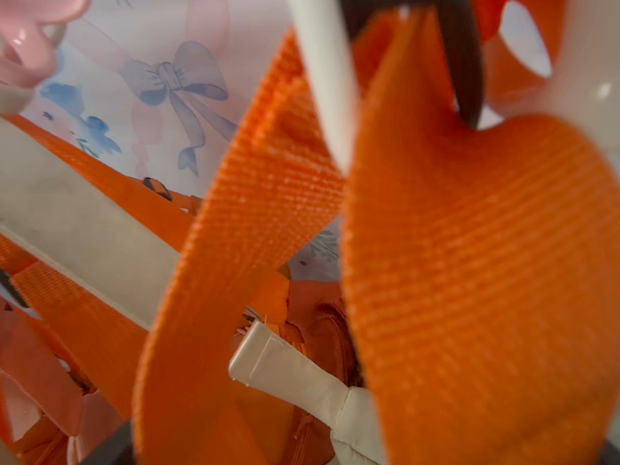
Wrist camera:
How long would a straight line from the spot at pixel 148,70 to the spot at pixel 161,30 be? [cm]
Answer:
6 centimetres.
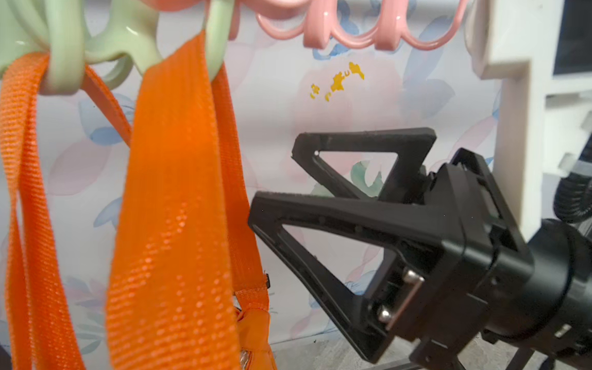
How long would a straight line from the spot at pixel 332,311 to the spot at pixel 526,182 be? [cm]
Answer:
9 centimetres.
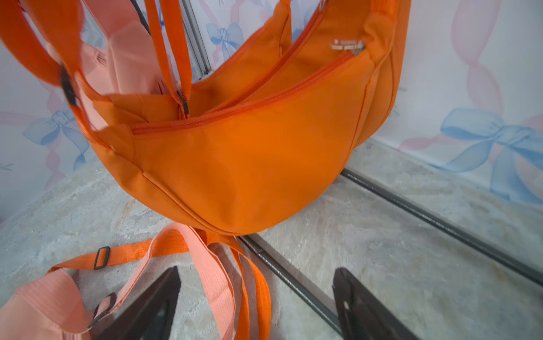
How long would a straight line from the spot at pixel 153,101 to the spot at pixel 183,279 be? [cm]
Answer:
24 centimetres.
